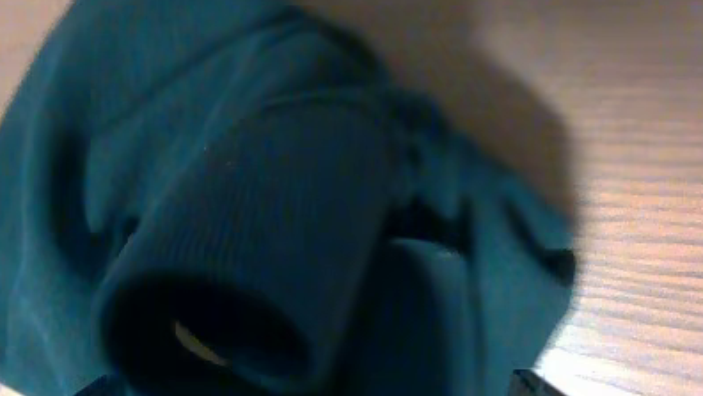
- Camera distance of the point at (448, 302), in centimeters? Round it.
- 19 centimeters
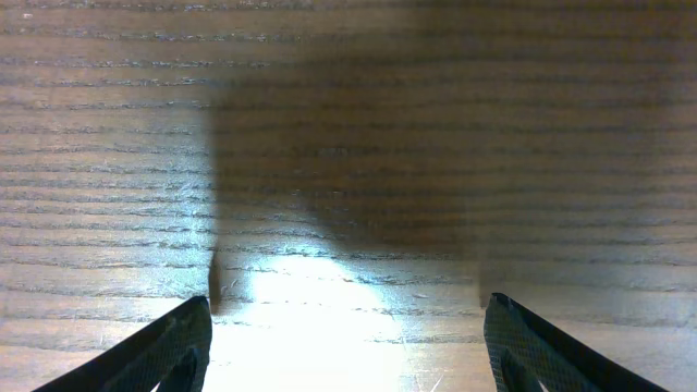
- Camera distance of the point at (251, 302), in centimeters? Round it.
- 10 centimeters
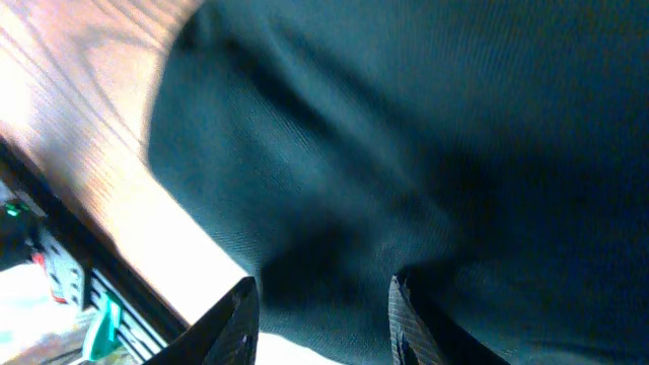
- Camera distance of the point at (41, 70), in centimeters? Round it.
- 28 centimeters
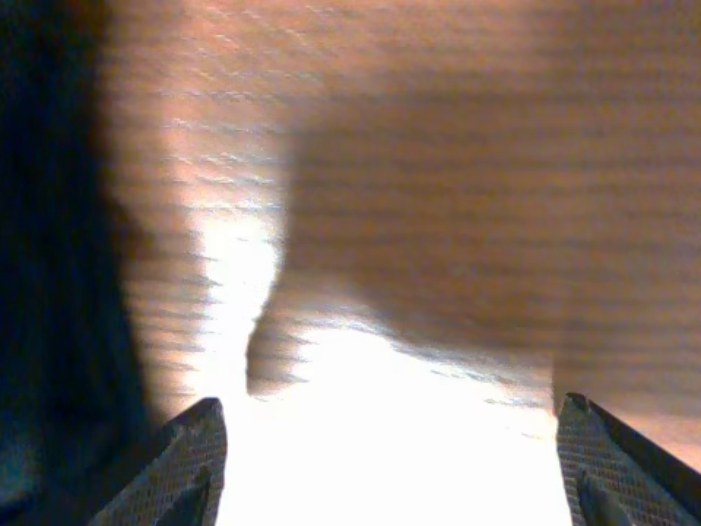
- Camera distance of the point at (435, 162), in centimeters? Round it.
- 9 centimeters
